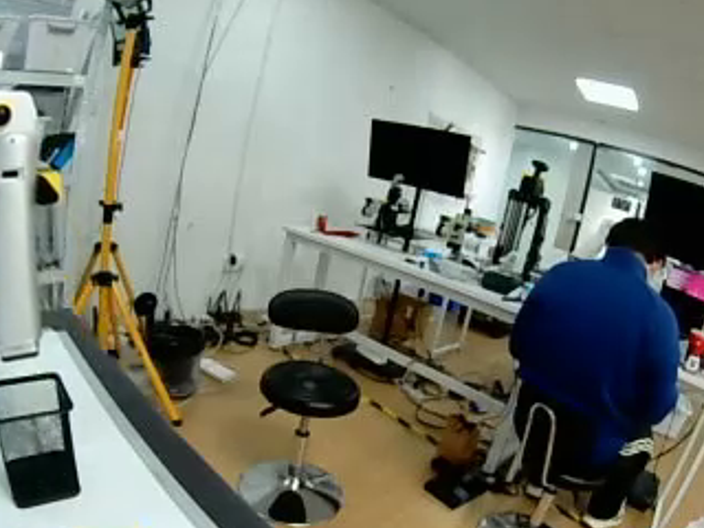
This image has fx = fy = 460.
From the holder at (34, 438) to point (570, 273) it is 1.27 meters.
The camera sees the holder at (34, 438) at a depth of 0.31 meters.
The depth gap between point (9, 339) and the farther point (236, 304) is 2.90 meters.
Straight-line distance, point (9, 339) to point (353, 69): 3.57 meters.
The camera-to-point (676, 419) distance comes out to 2.52 meters.
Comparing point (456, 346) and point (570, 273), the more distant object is point (456, 346).
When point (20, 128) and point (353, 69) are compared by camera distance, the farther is point (353, 69).
